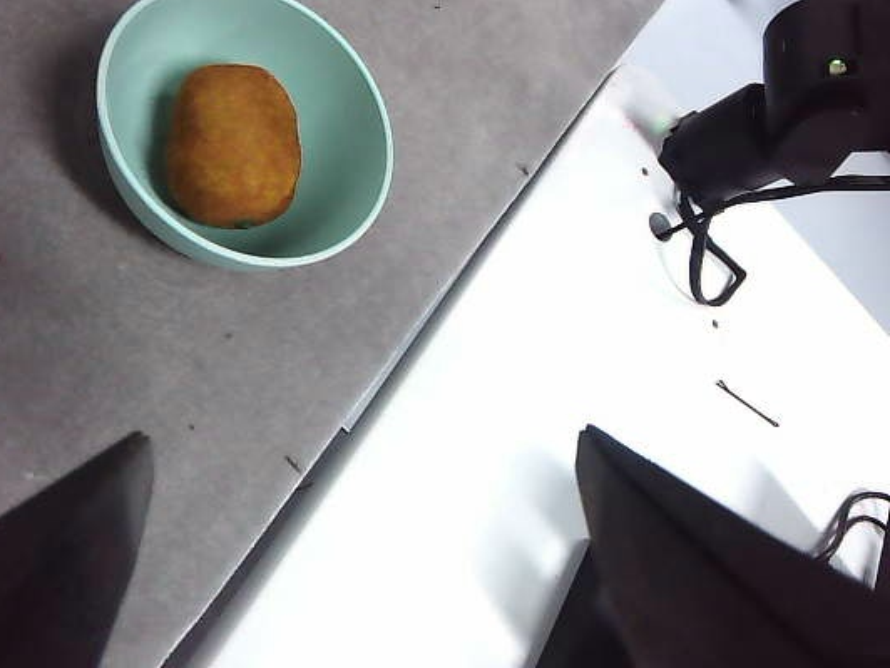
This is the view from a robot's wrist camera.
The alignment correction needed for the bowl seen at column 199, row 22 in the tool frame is 7.0 cm left and 5.5 cm up.
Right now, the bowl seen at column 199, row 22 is 24.4 cm from the gripper tips.
